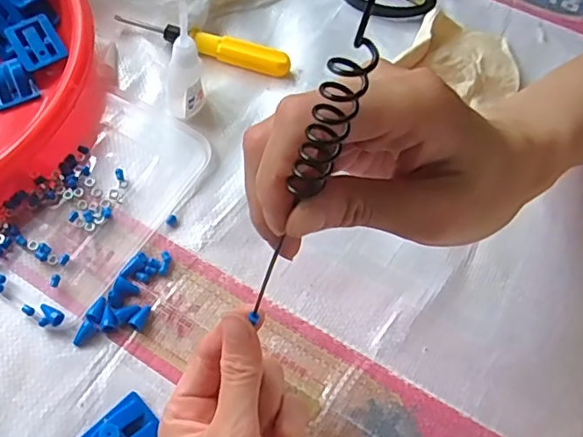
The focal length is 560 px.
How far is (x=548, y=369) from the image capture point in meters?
0.353

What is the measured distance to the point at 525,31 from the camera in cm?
49.0

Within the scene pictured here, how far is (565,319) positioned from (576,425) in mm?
60

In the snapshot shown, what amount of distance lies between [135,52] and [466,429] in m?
0.347

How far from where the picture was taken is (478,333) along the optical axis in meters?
0.359

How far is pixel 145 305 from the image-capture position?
0.334 m

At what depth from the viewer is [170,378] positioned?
32.0cm

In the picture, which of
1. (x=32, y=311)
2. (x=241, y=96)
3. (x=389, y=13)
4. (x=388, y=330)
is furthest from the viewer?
(x=389, y=13)

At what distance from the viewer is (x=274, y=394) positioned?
0.282 m

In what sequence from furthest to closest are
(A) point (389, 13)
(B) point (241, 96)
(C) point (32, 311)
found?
(A) point (389, 13)
(B) point (241, 96)
(C) point (32, 311)

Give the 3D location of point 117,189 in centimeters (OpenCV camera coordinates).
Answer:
(-11.9, -2.0, 36.5)

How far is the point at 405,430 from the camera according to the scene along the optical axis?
0.324 meters

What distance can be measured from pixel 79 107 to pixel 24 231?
0.105 m

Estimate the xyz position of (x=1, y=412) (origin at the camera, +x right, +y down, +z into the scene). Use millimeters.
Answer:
(-165, 111, 294)

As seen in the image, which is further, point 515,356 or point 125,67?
point 125,67

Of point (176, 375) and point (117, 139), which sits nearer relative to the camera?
point (176, 375)

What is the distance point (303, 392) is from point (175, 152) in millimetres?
180

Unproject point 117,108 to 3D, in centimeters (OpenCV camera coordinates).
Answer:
(-13.0, -8.2, 39.6)

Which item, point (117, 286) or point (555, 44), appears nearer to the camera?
point (117, 286)

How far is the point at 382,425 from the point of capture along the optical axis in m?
0.323

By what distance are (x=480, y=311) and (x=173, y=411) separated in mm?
197

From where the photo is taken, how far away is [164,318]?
1.094ft

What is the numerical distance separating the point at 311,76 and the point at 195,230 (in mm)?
154
